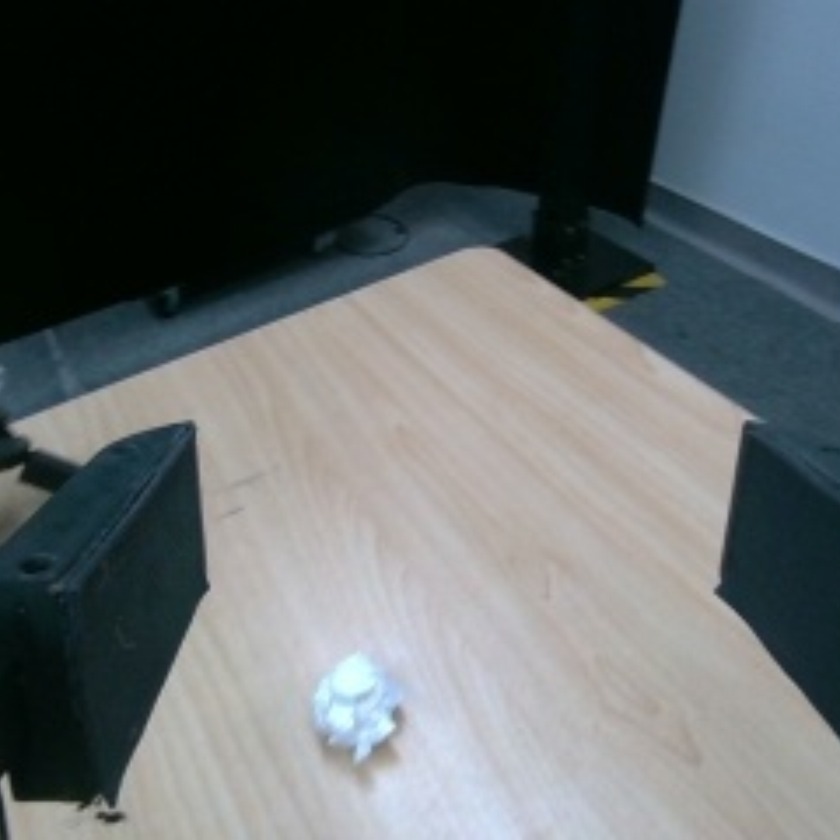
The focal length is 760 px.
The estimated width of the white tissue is 3.7 centimetres.
